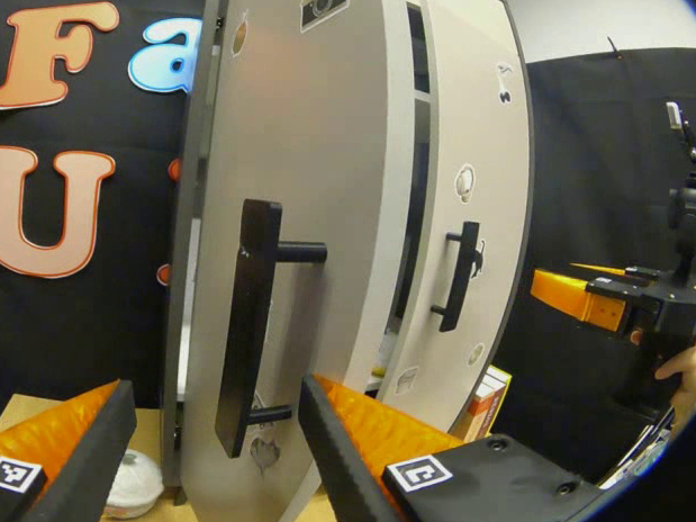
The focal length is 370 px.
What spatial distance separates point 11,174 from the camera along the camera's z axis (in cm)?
40.4

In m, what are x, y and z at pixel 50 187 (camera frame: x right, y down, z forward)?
(-0.514, -0.141, 0.458)

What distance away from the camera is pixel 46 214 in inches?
18.39

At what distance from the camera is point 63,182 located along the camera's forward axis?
472 mm

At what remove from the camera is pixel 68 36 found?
1.282 feet

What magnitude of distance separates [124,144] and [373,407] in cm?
64.5

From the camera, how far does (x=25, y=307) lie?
0.476 m

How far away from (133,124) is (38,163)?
0.201 metres

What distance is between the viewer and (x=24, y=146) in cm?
40.8

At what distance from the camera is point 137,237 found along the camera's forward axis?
581 millimetres

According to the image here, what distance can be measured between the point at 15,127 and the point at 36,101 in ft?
0.229

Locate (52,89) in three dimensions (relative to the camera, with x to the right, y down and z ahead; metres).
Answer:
(-0.504, -0.352, 0.409)

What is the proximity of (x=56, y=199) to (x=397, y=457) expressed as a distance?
673 millimetres

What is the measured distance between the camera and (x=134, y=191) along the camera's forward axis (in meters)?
0.557

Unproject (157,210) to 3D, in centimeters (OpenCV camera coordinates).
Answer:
(-34.9, -10.3, 59.1)

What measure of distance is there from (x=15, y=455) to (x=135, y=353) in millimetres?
691

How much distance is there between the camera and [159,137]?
1.831 feet

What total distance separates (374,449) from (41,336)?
733mm
